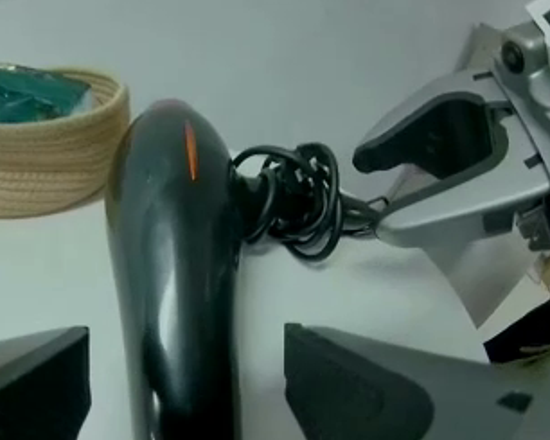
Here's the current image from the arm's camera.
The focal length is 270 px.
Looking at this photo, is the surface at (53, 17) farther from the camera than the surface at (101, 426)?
Yes.
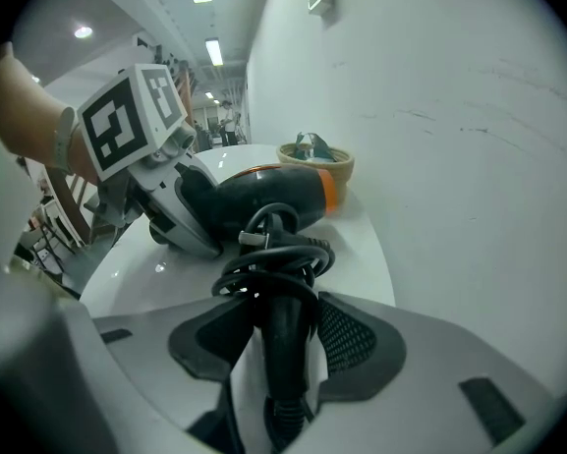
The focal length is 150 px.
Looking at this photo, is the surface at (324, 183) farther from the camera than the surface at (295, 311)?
Yes.
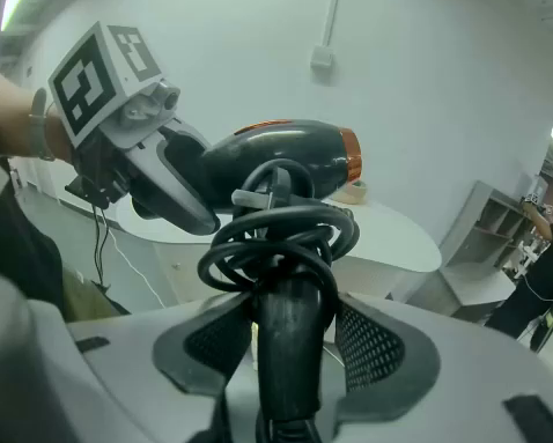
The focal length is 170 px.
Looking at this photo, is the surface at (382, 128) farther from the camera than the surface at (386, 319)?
Yes.
